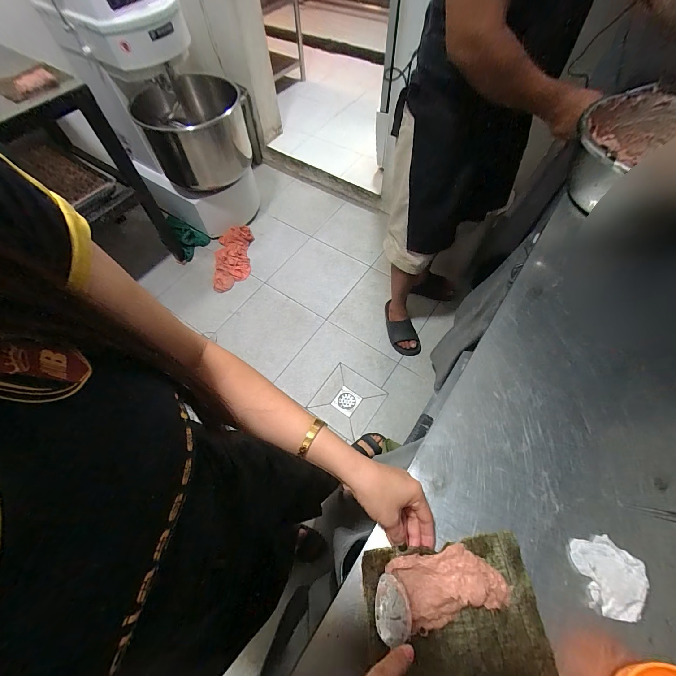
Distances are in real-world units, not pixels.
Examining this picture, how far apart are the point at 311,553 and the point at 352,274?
1.204 metres

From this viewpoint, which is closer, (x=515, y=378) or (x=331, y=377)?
(x=515, y=378)

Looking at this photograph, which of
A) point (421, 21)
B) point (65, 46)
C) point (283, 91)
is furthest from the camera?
point (283, 91)

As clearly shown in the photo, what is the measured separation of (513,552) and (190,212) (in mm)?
1870

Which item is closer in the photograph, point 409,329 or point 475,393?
point 475,393

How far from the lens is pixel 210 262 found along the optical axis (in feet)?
5.489

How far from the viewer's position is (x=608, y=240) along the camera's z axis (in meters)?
0.644

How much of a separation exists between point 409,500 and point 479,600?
0.122 metres

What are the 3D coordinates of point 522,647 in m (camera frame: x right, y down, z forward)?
(0.196, 0.328, 0.332)

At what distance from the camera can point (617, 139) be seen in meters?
0.643

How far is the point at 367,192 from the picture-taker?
177.5 centimetres

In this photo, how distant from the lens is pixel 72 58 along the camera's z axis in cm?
128.6

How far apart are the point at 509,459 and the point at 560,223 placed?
52.8 centimetres

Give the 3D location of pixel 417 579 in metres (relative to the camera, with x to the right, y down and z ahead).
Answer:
(0.088, 0.269, 0.349)

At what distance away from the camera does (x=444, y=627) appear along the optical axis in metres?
0.340

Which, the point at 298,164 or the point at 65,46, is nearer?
the point at 65,46

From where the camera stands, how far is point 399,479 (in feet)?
1.143

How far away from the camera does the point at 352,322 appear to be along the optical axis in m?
1.495

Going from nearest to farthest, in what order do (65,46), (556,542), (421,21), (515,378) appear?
(556,542) → (515,378) → (421,21) → (65,46)

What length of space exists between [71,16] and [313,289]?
4.334ft

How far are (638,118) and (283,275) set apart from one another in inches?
54.93

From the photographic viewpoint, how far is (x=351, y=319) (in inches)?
59.21

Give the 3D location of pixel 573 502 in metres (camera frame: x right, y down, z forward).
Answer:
(0.298, 0.209, 0.398)
